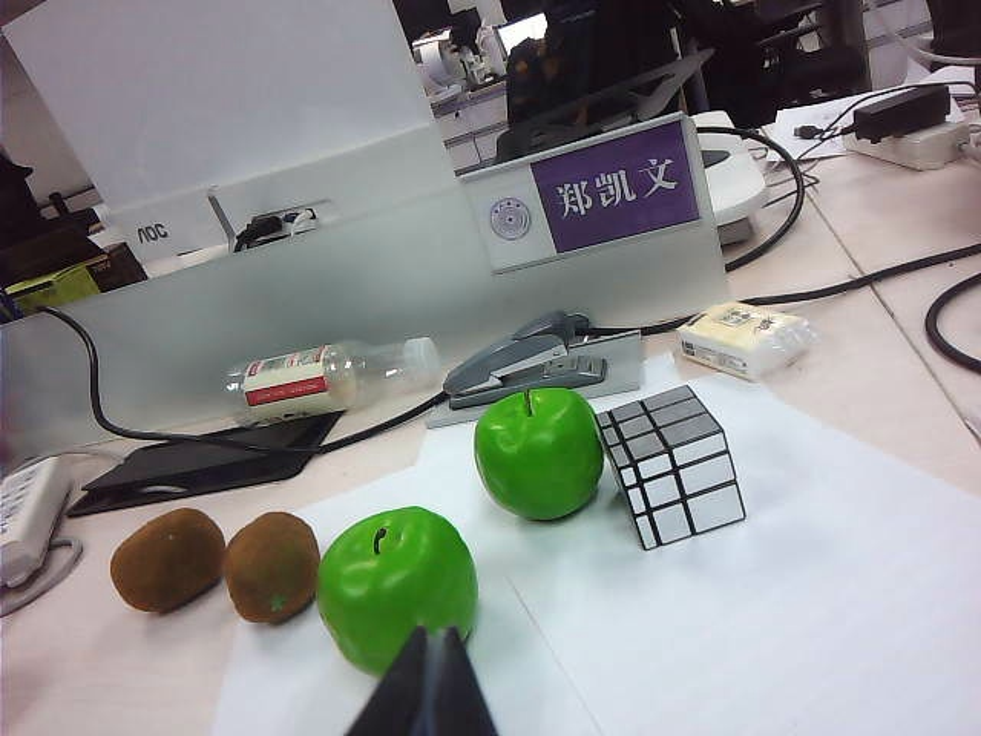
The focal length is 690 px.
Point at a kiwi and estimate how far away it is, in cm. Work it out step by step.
Position in the image: (169, 563)
Endpoints: (145, 524), (193, 597)
Apparent size = sqrt((193 - 145)^2 + (597 - 524)^2) = 87 px
Actual size ≈ 5.9 cm
Depth = focal length * actual size / apparent size = 690 * 5.9 / 87 = 46.8 cm
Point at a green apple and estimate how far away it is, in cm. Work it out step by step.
Position in the image: (396, 574)
Endpoints: (322, 618), (469, 554)
Apparent size = sqrt((469 - 322)^2 + (618 - 554)^2) = 160 px
Actual size ≈ 7.7 cm
Depth = focal length * actual size / apparent size = 690 * 7.7 / 160 = 33.2 cm
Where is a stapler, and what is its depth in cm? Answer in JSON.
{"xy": [532, 359], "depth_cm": 56.3}
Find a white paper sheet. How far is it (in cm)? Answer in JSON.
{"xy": [822, 617], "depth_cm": 31.1}
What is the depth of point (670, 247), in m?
0.58
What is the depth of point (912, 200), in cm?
66.9
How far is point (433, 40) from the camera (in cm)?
385.5
